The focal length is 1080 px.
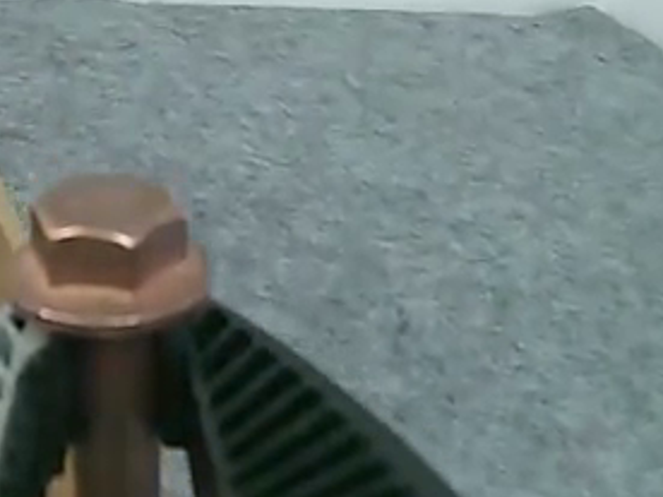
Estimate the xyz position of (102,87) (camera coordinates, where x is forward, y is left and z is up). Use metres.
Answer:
(0.389, 0.084, 0.059)

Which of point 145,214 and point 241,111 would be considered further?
point 241,111

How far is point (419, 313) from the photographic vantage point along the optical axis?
34.3 cm

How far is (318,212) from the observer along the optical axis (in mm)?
369

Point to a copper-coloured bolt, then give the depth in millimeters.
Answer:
[111,262], 108 millimeters

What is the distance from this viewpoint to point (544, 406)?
32.6 centimetres

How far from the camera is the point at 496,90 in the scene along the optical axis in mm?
502

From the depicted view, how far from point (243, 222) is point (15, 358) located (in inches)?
9.62

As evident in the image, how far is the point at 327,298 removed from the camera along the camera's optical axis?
332 millimetres

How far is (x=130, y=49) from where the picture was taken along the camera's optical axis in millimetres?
416

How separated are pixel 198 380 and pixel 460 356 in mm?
231

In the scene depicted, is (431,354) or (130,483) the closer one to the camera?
(130,483)

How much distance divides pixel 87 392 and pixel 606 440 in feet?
0.779

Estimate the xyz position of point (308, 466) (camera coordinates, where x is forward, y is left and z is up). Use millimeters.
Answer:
(96, 2, -19)

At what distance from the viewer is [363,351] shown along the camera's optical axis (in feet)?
1.041

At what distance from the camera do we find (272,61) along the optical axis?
44.7 cm
